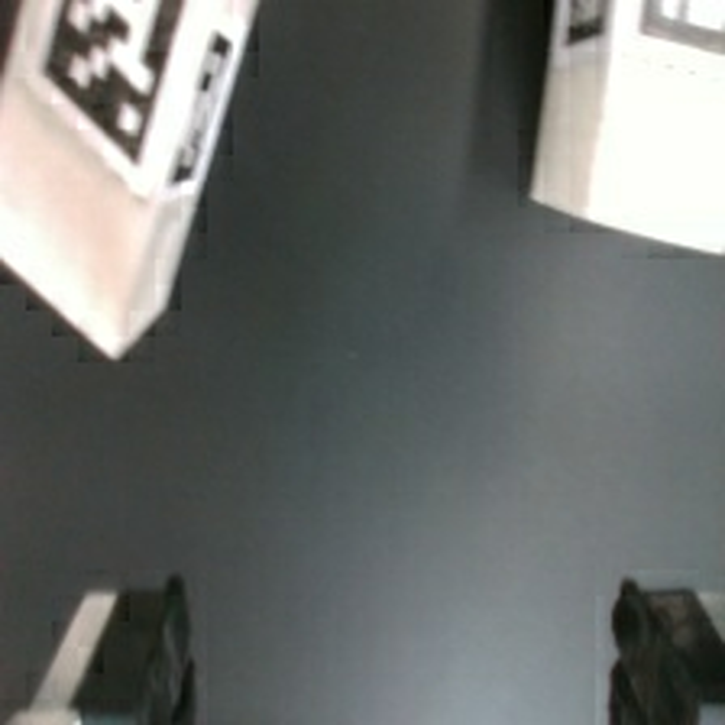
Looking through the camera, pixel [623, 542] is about 14.6 cm away.
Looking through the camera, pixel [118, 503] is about 13.7 cm away.
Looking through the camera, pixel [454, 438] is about 13.9 cm away.
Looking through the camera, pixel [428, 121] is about 12.7 cm away.
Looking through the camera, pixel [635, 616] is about 7.8 cm away.
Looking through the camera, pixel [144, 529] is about 13.8 cm away.
